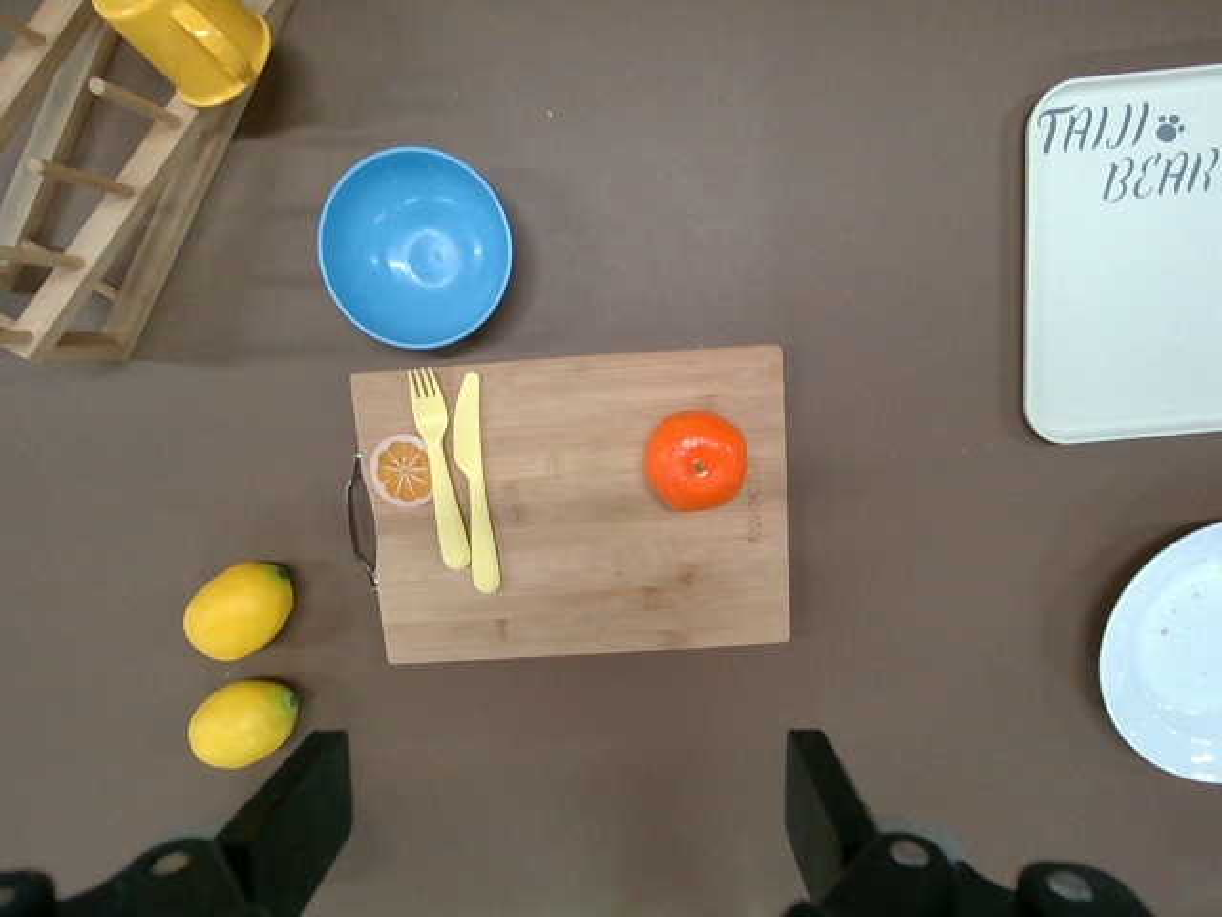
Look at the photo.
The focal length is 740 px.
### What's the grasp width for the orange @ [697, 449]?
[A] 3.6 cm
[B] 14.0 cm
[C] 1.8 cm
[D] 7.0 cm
D

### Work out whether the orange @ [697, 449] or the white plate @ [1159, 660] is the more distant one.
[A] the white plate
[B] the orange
A

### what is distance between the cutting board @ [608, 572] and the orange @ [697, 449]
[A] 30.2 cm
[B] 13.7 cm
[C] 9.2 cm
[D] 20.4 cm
B

